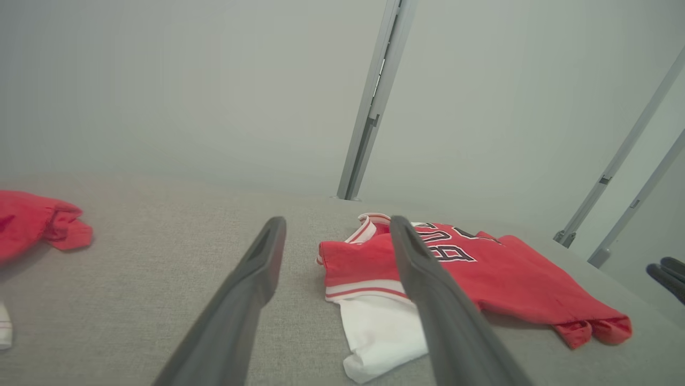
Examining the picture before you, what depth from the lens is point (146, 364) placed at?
170mm

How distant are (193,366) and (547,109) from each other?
105.8 cm

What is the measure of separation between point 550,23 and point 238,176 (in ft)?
3.103

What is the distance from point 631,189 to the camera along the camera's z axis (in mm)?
913

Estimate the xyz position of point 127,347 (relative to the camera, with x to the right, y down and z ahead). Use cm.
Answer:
(-15.2, 10.1, 17.5)

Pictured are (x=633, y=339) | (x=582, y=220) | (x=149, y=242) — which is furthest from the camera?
(x=582, y=220)

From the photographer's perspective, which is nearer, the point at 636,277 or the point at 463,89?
the point at 463,89

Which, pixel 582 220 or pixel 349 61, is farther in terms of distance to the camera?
pixel 582 220

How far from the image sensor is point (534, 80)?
0.753 m

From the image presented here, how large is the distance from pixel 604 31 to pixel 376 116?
729 millimetres

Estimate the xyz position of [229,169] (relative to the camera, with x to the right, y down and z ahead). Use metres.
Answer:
(-0.303, -0.090, 0.689)

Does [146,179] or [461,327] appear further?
[146,179]

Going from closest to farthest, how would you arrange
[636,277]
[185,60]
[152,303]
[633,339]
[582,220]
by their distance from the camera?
[152,303] < [633,339] < [185,60] < [636,277] < [582,220]

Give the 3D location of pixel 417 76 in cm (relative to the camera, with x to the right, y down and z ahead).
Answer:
(19.4, -33.7, 69.0)

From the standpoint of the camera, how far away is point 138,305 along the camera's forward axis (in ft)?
0.664

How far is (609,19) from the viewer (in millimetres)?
705

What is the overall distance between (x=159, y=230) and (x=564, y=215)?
132.4cm

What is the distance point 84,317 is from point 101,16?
2.044 feet

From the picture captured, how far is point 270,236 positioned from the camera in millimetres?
91

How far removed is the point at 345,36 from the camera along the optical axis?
0.609 metres

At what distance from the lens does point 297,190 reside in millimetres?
755

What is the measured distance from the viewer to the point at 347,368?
8.06 inches

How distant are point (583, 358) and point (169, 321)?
0.408 m
